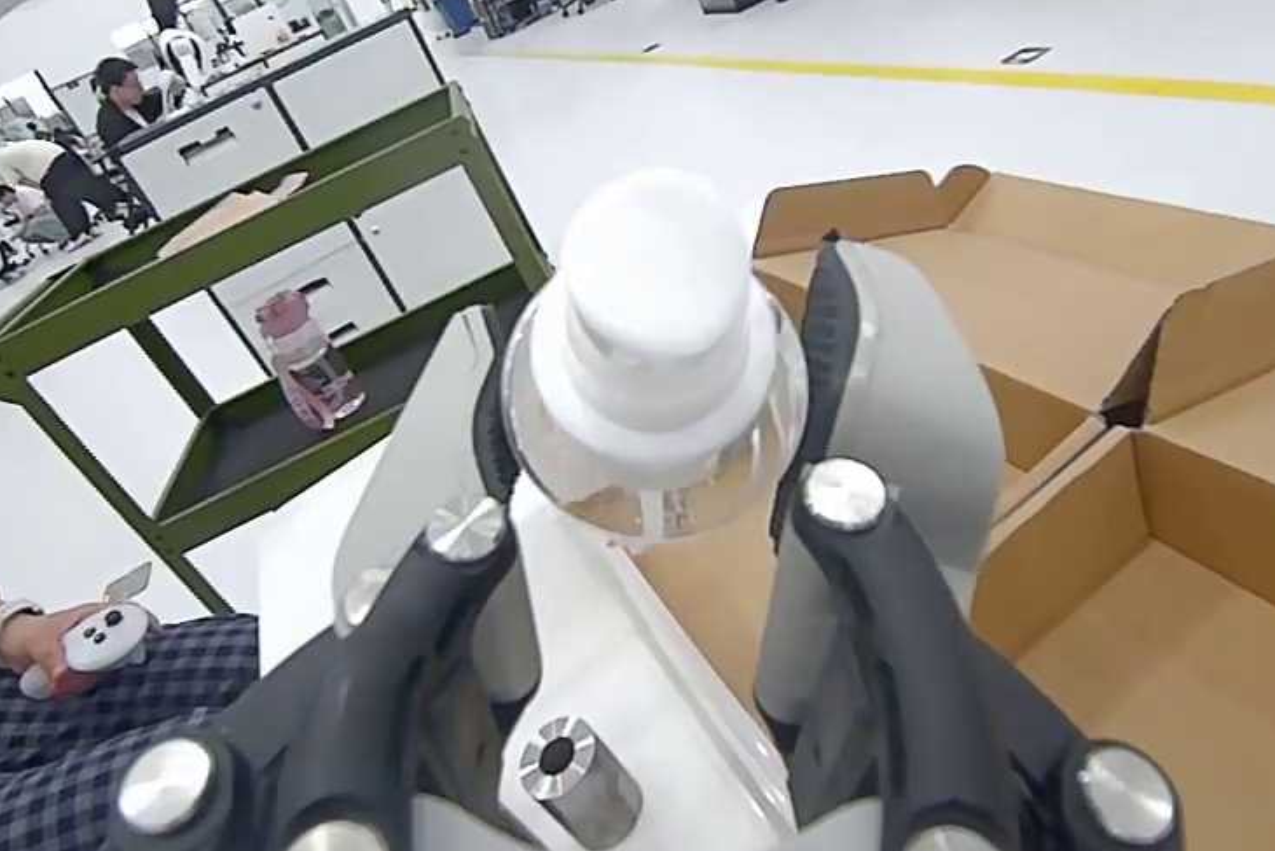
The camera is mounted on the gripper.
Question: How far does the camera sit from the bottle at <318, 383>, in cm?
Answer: 126.7 cm

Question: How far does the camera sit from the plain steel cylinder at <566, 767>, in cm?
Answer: 36.4 cm

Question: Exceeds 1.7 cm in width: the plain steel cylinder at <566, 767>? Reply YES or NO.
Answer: YES

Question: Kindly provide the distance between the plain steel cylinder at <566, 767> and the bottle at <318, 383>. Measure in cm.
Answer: 103.2 cm

